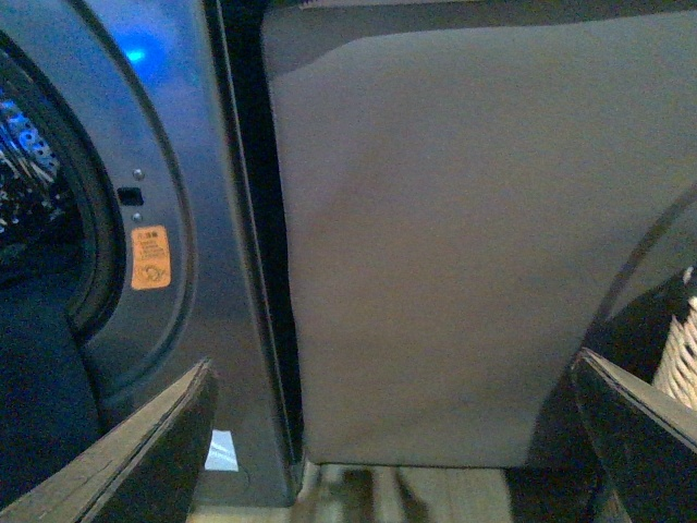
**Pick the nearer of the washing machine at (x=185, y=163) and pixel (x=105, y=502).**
pixel (x=105, y=502)

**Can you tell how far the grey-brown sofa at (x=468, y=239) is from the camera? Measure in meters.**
about 0.316 meters

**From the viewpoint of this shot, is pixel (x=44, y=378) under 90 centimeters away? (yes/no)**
yes

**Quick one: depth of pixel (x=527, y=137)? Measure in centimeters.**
about 27.8 centimeters

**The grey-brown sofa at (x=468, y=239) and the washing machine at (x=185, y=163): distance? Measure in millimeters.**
about 205 millimeters

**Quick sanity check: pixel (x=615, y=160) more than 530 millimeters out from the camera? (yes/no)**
no

